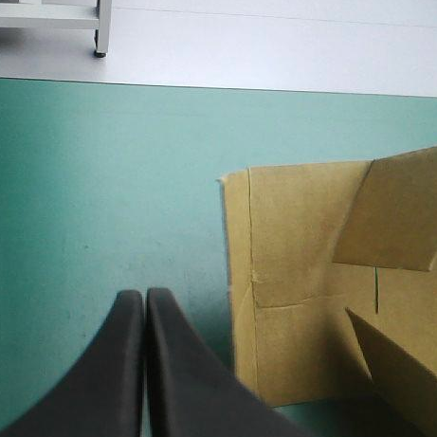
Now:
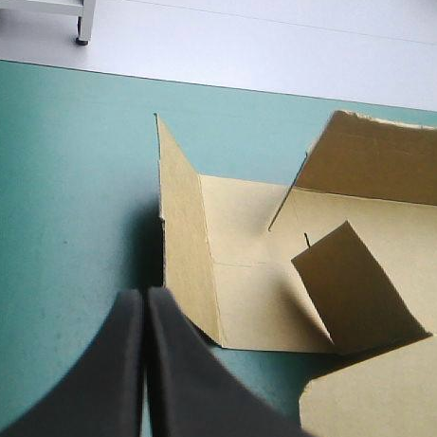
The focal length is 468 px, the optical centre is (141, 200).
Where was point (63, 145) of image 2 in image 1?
[81, 155]
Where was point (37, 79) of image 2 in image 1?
[55, 94]
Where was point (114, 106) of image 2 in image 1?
[129, 115]
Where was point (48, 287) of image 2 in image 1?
[73, 290]
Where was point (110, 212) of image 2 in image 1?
[129, 217]
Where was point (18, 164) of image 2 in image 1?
[40, 175]
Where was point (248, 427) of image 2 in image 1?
on the gripper
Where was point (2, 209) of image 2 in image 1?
[27, 218]
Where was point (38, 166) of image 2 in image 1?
[59, 176]
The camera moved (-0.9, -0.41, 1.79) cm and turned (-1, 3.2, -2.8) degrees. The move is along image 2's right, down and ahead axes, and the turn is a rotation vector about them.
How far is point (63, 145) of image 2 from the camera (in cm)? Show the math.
Same point in image 1: (81, 155)
Lens distortion: small
Without the rotation = (81, 155) rotated by (1, -3.2, 2.8) degrees = (57, 143)
Disparity in x = 57 − 63 = -6 px, too small to triangulate
Depth by eye ≈ 48.0 cm
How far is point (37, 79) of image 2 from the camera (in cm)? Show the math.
Same point in image 1: (55, 94)
Lens distortion: small
Without the rotation = (55, 94) rotated by (1, -3.2, 2.8) degrees = (33, 79)
Disparity in x = 33 − 37 = -4 px, too small to triangulate
Depth by eye ≈ 53.7 cm
